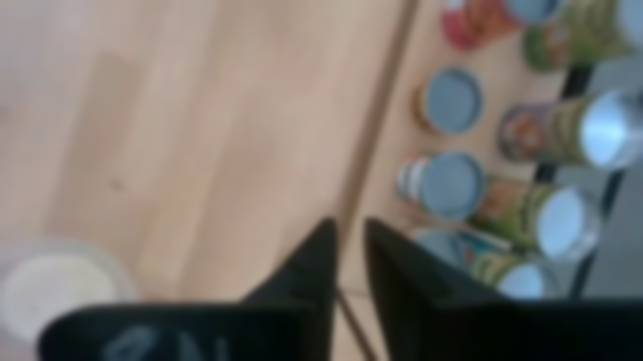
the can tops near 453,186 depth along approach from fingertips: 19.2 centimetres
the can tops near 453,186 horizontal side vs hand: Right
